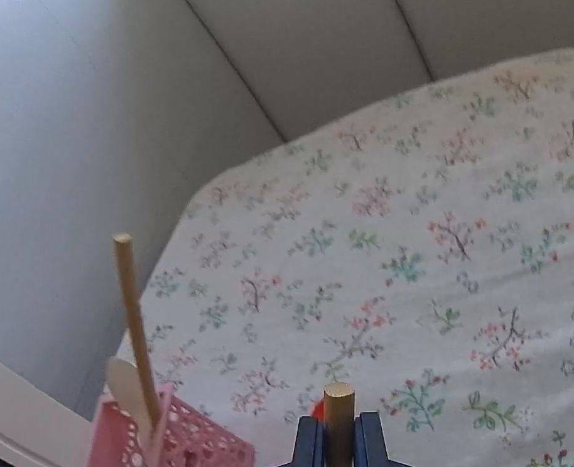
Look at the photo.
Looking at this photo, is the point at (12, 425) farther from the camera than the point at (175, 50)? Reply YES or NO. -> NO
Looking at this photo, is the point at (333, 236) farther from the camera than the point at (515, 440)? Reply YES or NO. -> YES
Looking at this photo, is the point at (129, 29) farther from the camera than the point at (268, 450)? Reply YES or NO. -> YES
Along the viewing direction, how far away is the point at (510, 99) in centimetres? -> 45.0 centimetres
